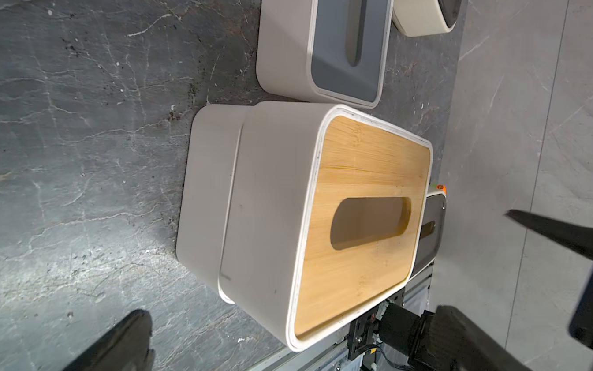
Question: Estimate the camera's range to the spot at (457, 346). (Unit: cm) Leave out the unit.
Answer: 8.6

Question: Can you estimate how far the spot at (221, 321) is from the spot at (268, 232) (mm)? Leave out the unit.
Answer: 157

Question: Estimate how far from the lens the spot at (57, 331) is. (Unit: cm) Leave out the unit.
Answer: 17.9

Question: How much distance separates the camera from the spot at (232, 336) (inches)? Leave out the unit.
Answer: 11.3

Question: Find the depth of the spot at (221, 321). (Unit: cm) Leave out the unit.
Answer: 27.5

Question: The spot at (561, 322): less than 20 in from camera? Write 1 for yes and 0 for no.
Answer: 0

